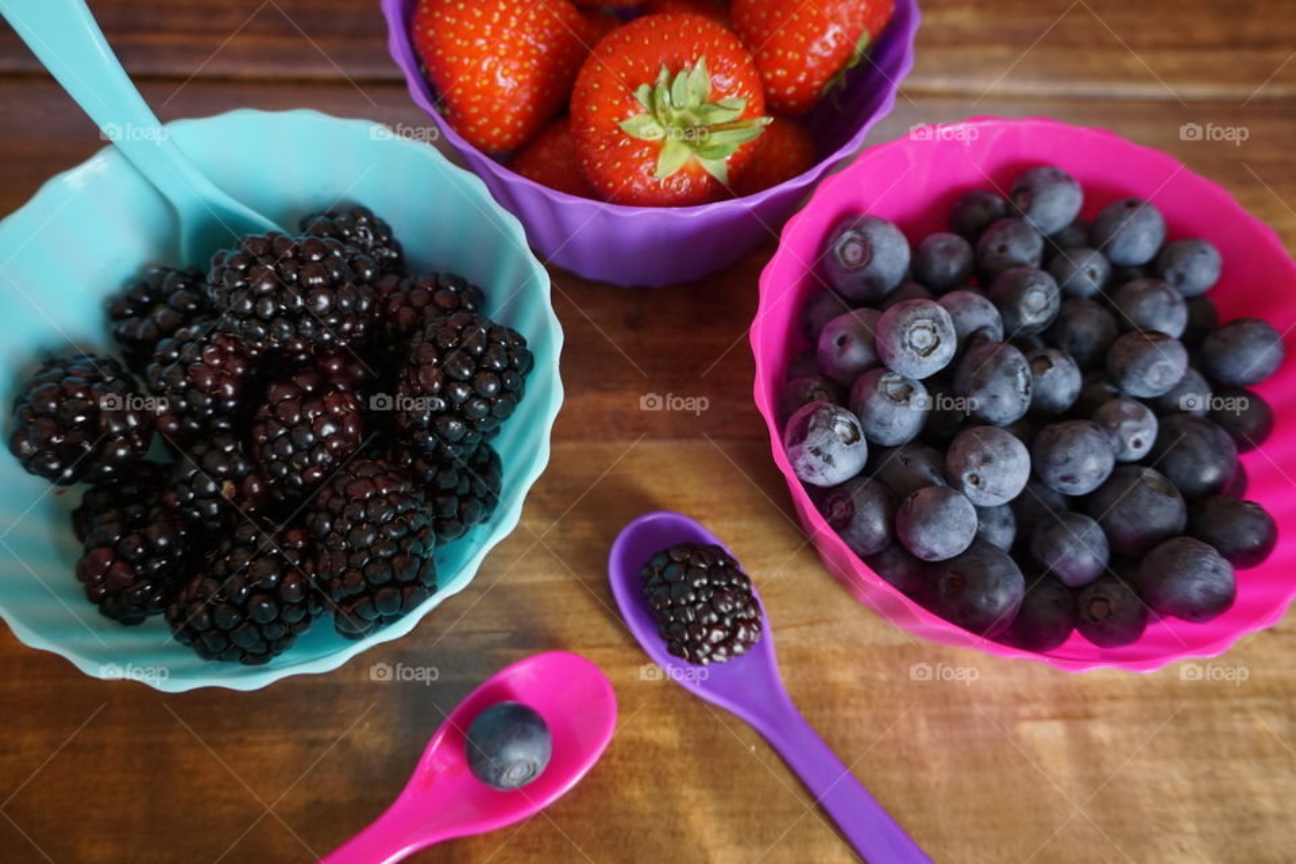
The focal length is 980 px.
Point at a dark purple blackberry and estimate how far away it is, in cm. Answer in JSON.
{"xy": [373, 546], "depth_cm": 14.9}
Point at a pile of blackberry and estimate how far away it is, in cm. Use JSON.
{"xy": [277, 438], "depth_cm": 15.6}
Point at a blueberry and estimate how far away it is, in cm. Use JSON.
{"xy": [1137, 509], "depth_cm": 16.6}
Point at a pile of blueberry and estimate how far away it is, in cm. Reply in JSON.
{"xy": [1036, 413], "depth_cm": 17.7}
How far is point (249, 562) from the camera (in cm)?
15.1
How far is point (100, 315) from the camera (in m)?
0.180
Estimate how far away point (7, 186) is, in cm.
20.4
